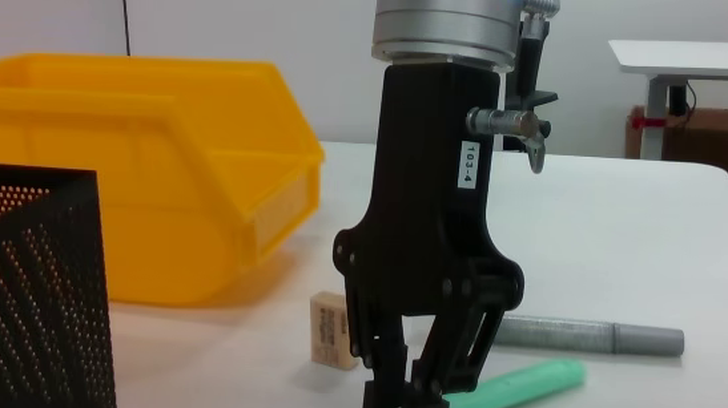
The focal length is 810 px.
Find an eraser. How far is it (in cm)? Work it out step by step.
Position in the image: (332, 328)
Edges: (334, 293), (334, 367)
Size in pixels = 367 - 293 = 74 px
Real size: about 3.6 cm
Depth = focal length * real size / size in pixels = 810 * 3.6 / 74 = 39.4 cm
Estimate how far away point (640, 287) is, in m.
0.477
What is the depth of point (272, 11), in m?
0.840
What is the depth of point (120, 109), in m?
0.409
